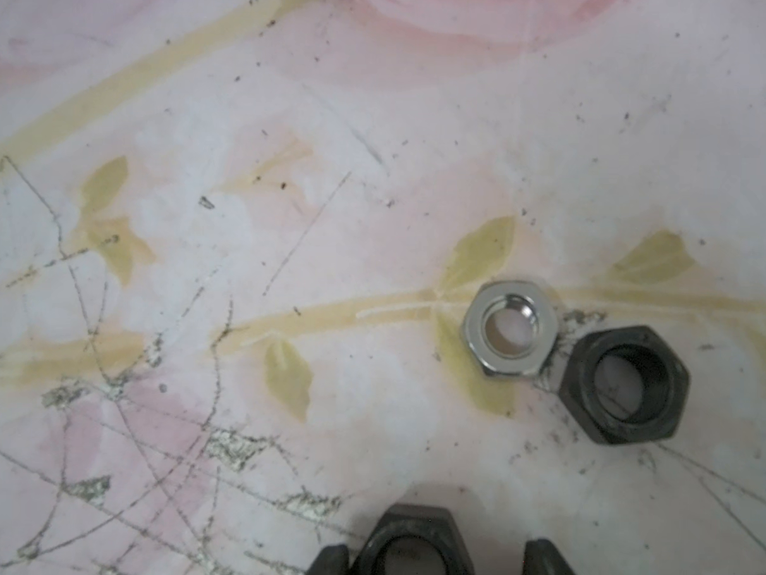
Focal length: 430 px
Drag the silver nut at x=510, y=357 horizontally toward the nearest side edge of the frame. Which of its sides is at the front, right or left? Answer: right
If this photo were rotated a quarter turn clockwise, which part would the silver nut at x=510, y=357 end up in, bottom or top? Answer: bottom
